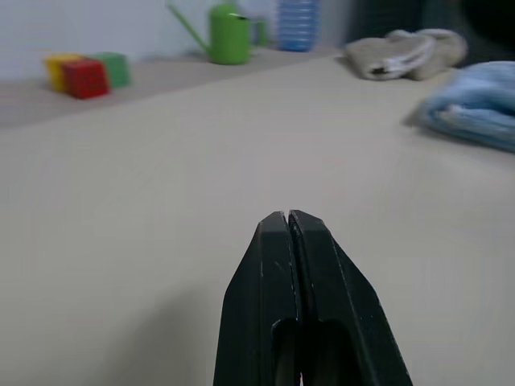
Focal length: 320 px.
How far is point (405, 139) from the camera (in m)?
0.302
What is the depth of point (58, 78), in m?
0.411
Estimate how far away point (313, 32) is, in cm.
68.2
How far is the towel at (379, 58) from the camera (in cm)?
49.0
